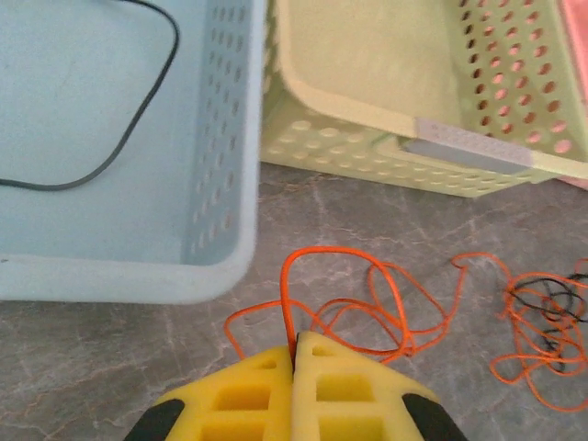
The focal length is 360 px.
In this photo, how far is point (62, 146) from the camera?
17.1 centimetres

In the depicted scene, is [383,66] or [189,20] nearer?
[189,20]

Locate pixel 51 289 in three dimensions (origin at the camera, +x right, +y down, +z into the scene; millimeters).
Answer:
(-57, 16, 86)

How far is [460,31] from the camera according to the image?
0.314m

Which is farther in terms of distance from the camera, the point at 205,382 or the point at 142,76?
the point at 142,76

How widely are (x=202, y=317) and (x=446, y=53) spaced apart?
300 mm

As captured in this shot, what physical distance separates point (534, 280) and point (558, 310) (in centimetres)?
3.3

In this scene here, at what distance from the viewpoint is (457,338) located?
24.4cm

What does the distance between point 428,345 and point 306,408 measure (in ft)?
0.652

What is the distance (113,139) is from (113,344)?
0.325 feet

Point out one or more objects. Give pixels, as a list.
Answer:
- orange cable (333, 251)

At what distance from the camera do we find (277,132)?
17.5 centimetres

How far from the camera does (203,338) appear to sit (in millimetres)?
177

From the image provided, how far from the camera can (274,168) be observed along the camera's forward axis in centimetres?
21.9

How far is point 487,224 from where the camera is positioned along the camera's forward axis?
0.287m

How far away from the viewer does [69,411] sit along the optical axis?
149 mm

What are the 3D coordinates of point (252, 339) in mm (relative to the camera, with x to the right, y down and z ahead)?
(-19, 61, 187)

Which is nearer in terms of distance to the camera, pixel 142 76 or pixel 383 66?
pixel 142 76
